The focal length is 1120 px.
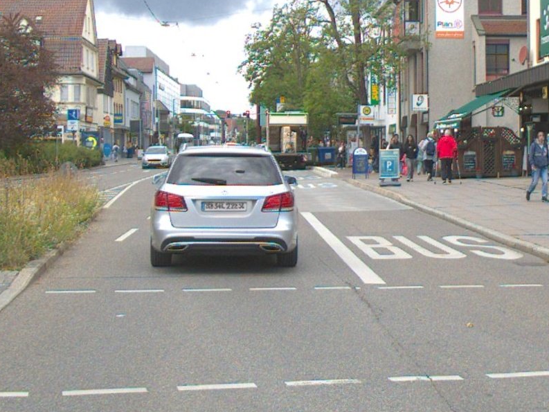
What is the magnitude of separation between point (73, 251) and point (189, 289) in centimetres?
479

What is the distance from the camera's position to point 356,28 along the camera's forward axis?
187ft

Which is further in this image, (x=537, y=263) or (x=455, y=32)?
(x=455, y=32)

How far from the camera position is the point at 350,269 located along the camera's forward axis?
13760 mm

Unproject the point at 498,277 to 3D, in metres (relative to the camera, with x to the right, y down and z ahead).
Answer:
(2.60, 0.79, 12.90)

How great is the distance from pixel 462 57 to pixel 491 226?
3994 centimetres

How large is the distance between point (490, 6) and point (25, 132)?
2695 cm

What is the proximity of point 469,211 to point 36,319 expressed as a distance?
14.8m

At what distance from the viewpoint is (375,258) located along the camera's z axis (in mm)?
15201

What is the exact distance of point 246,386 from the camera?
23.2ft

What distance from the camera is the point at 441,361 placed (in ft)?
26.1

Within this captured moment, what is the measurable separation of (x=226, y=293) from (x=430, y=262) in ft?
13.0

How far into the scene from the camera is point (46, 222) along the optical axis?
14477mm

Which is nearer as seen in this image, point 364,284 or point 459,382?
point 459,382

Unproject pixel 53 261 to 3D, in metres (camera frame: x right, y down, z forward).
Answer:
(-2.68, 0.64, 13.84)

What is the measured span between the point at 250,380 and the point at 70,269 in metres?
6.84

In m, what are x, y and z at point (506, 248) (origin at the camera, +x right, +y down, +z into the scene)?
(3.47, 0.61, 16.59)

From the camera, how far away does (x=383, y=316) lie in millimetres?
10069

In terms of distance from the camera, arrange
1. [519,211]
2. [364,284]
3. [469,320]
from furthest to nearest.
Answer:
[519,211]
[364,284]
[469,320]

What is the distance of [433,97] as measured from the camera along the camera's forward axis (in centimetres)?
5834

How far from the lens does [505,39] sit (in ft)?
186

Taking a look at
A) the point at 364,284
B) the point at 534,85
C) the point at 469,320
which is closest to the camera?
the point at 469,320

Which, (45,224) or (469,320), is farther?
(45,224)
